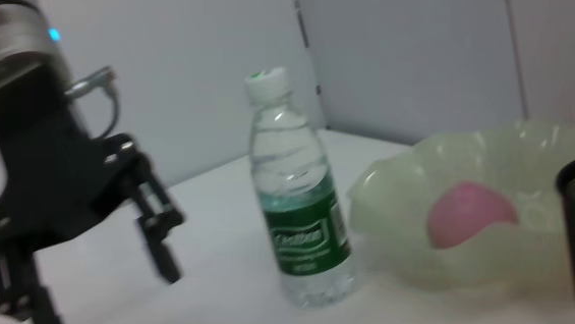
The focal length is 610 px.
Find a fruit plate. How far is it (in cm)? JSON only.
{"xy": [517, 159], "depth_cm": 54.5}
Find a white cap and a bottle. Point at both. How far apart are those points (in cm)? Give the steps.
White cap: at (268, 86), depth ≈ 43.3 cm
Bottle: at (291, 170), depth ≈ 44.3 cm
Gap in the image plane ≈ 6.3 cm
Depth gap = 44.3 - 43.3 = 1.0 cm
Total distance = sqrt(gap in the image plane^2 + depth gap^2) = sqrt(6.3^2 + 1.0^2) = 6.4 cm
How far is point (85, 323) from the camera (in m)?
0.548
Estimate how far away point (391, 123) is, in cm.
80.3
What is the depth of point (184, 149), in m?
0.885
